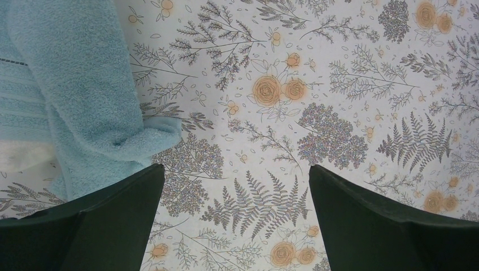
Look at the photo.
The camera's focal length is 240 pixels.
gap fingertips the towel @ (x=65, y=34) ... 17.9 centimeters
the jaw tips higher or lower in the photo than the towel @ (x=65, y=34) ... lower
